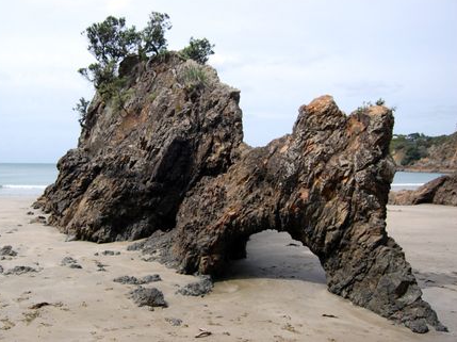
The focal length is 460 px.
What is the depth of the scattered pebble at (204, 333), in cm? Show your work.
Edges: (194, 336), (212, 333)
Actual span ≈ 25.0 cm
Apparent span = sqrt((212 - 194)^2 + (336 - 333)^2) = 18 px
Depth = focal length * actual span / apparent span = 460 * 25.0 / 18 = 638.9 cm
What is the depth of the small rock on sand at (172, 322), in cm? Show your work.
Edges: (164, 319), (182, 322)
Actual span ≈ 25.6 cm
Apparent span = sqrt((182 - 164)^2 + (322 - 319)^2) = 18 px
Depth = focal length * actual span / apparent span = 460 * 25.6 / 18 = 654.2 cm
